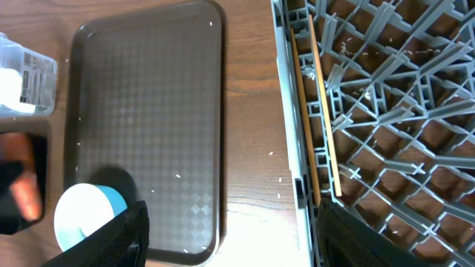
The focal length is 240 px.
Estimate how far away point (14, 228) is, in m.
0.417
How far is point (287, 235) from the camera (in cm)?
33.1
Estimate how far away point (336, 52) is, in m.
0.327
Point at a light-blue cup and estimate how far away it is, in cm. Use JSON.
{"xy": [91, 203], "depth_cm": 41.4}
